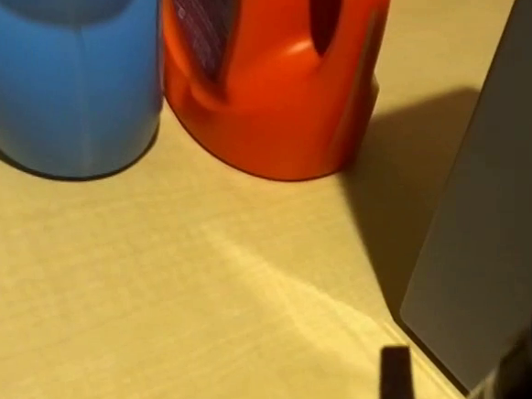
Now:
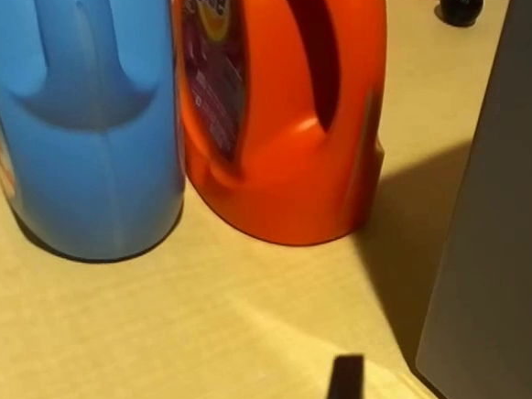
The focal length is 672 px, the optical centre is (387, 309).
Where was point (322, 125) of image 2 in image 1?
[317, 49]
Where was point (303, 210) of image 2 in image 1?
[290, 142]
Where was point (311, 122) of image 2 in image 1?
[305, 44]
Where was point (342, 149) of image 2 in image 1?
[336, 78]
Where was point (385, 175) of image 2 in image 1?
[377, 114]
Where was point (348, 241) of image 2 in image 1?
[335, 180]
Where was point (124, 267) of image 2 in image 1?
[92, 187]
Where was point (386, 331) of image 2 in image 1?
[370, 277]
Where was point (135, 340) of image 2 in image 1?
[101, 266]
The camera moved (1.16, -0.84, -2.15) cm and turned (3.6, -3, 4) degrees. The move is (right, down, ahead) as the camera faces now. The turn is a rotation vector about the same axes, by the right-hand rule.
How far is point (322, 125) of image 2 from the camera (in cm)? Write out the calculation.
Match in image 1: (317, 49)
Lens distortion: small
Corrected for the turn = (317, 49) rotated by (-3.6, 3, -4) degrees = (337, 102)
Parallax in y = 102 - 125 = -23 px
Pixels from centre = 102 - 309 = -207 px
Depth = (focal length · move down - pixels from centre · move ahead) / parallax = (672 · (-0.84) - (-207) · (-2.15)) / (-23) = (-564.48 - 445.05) / (-23) = -1009.53 / (-23) = 43.9 cm
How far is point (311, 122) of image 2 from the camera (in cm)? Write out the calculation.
Match in image 1: (305, 44)
Lens distortion: small
Corrected for the turn = (305, 44) rotated by (-3.6, 3, -4) degrees = (326, 98)
Parallax in y = 98 - 122 = -24 px
Pixels from centre = 98 - 309 = -211 px
Depth = (focal length · move down - pixels from centre · move ahead) / parallax = (672 · (-0.84) - (-211) · (-2.15)) / (-24) = (-564.48 - 453.65) / (-24) = -1018.13 / (-24) = 42.4 cm
